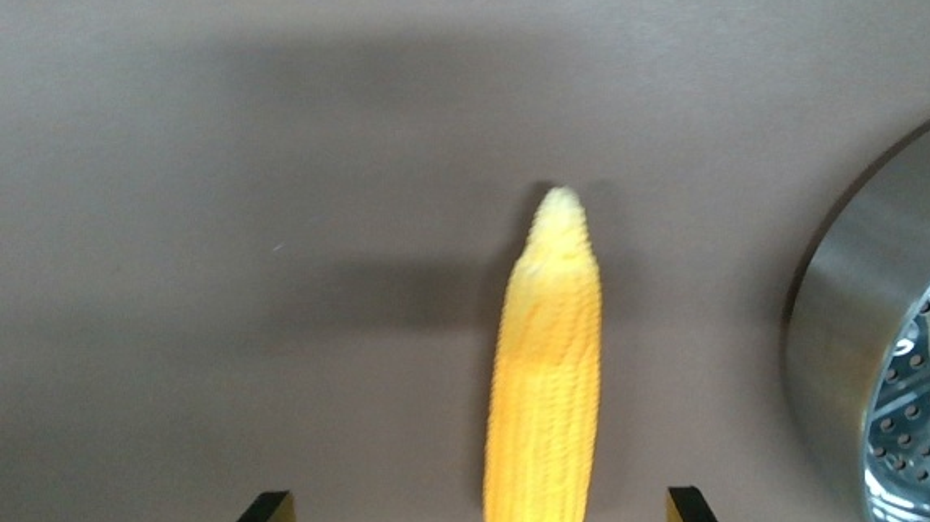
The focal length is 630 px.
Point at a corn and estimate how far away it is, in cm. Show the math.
Pixel: (545, 395)
Edge pixels: (491, 386), (599, 394)
Span in pixels = √((599 − 491)² + (394 − 386)²) = 108 px
True span ≈ 4.8 cm
Depth = focal length × true span ÷ span in pixels = 630 × 4.8 ÷ 108 = 28.0 cm
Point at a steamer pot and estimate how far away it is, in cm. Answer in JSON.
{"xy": [912, 395], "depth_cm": 29.8}
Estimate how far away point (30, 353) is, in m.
0.306
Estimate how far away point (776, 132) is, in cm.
26.4
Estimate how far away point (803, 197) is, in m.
0.273
